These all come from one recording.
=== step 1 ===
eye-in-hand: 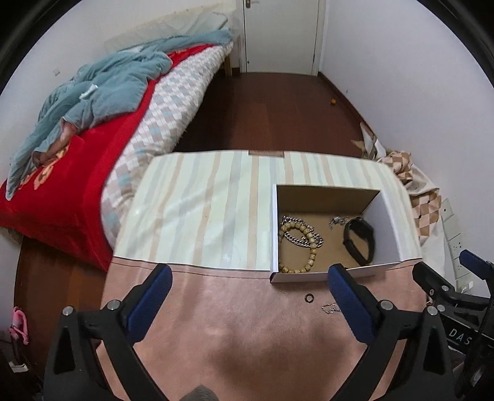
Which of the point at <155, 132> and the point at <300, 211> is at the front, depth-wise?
point at <300, 211>
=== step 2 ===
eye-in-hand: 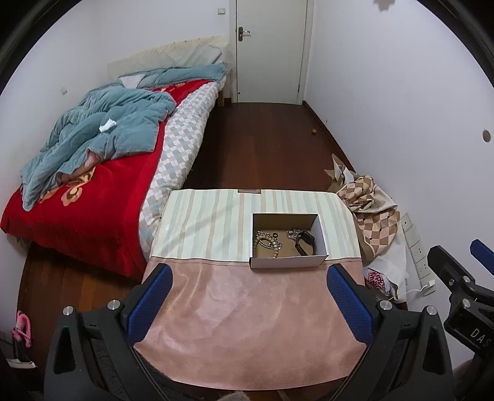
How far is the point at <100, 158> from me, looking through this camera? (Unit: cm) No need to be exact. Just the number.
61
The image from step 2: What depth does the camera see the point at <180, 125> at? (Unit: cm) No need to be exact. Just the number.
81
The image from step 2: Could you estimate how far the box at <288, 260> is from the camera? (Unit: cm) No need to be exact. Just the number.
40
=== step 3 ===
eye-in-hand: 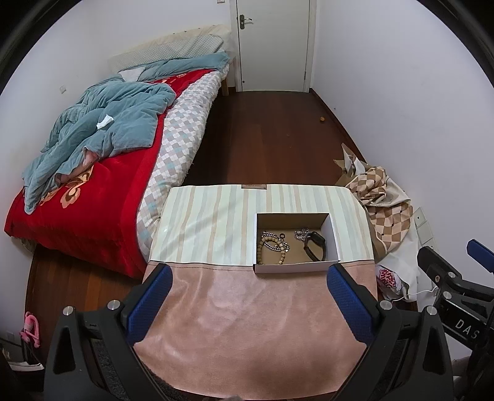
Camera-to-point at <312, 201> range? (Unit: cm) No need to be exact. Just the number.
51
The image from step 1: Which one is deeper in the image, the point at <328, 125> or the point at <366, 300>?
point at <328, 125>
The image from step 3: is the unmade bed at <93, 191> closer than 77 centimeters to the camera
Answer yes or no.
Yes.
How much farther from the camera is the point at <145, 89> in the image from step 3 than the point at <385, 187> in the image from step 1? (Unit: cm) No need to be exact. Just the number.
45
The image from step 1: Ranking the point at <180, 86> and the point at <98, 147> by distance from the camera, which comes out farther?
point at <180, 86>
